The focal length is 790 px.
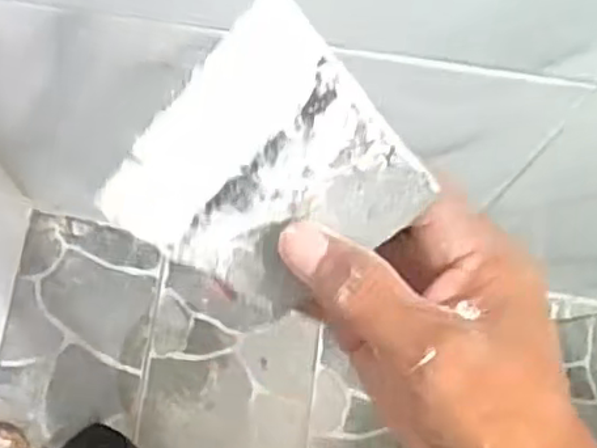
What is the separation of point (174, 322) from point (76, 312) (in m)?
0.095

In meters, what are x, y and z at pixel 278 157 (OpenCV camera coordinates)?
(-0.007, -0.021, 0.258)

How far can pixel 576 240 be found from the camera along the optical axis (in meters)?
0.746

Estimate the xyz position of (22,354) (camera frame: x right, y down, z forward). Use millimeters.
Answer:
(-262, 124, 735)

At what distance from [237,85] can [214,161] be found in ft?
0.091

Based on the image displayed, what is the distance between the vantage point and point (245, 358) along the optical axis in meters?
0.758

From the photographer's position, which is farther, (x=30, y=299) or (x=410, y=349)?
(x=30, y=299)

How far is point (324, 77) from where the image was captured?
0.246 meters

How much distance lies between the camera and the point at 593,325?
791 mm

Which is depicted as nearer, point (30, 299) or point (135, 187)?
point (135, 187)

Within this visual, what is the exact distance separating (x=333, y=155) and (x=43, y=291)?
566 mm

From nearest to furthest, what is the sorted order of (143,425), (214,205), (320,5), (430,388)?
(430,388) → (214,205) → (320,5) → (143,425)

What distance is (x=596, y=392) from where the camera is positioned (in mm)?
777

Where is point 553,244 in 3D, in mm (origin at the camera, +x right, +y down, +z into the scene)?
(231, 19, 745)

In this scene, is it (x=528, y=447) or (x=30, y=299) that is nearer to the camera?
(x=528, y=447)

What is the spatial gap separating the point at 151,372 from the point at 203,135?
526 mm

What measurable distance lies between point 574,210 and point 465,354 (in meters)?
0.527

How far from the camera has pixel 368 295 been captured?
24.8 centimetres

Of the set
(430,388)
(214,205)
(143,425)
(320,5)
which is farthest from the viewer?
(143,425)

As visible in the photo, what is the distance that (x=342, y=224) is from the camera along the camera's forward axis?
0.266 meters

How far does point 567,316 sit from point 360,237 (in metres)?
0.583

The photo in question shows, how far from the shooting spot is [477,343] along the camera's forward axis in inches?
9.70

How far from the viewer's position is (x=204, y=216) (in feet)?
0.900
